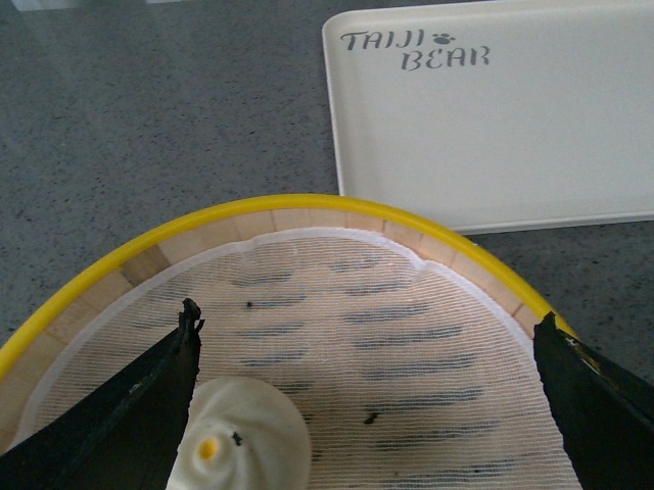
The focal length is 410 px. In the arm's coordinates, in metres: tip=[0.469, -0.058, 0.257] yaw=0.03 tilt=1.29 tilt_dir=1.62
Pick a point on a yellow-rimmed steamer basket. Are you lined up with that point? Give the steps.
Yellow-rimmed steamer basket: at (391, 327)
Spot straight below the gripper: (358, 443)
Offset right in the picture ≈ 0.017 m
Offset up in the picture ≈ 0.048 m
Picture right, in the arm's axes = (cos(yaw), sin(yaw)) = (cos(0.03), sin(0.03)) = (1.000, 0.030)
Picture up, in the arm's axes = (-sin(yaw), cos(yaw)) = (-0.030, 1.000)
Move = offset right · picture right + offset up · picture up = 0.017 · (1.000, 0.030) + 0.048 · (-0.030, 1.000) = (0.016, 0.049) m
New position = tip + move = (0.469, -0.058) + (0.016, 0.049) = (0.485, -0.009) m
Distance to move = √(0.016² + 0.049²) = 0.052 m
Lined up (within 0.02 m)? 0.052 ≥ 0.02, so no
